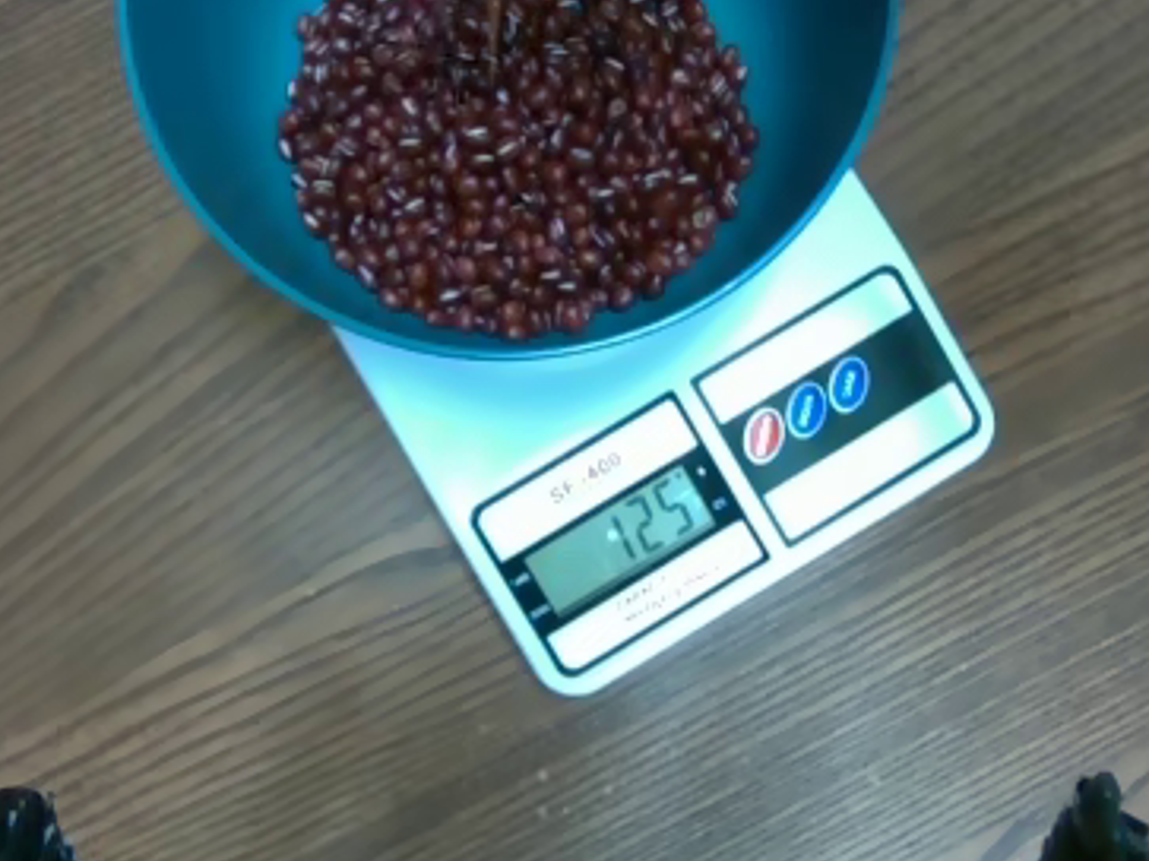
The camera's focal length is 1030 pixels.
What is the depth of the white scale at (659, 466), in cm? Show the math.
Actual span ≈ 15.1 cm
Edges: (449, 523), (908, 260)
Span in the image = √((908 − 449)² + (523 − 260)²) = 529 px
Depth = focal length × actual span ÷ span in the image = 1030 × 15.1 ÷ 529 = 29.4 cm
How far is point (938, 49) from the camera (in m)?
0.32
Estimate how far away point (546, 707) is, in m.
0.30
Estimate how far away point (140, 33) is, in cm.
21.8
